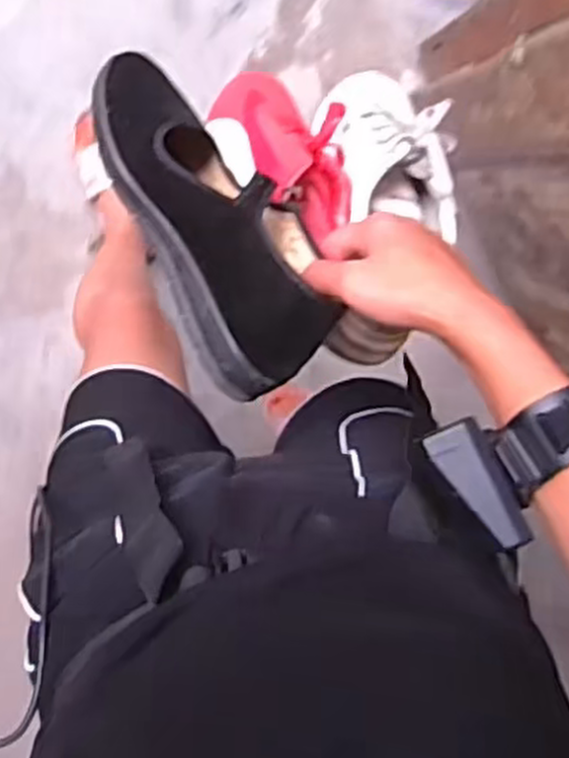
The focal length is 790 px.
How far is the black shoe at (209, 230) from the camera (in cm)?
50.7
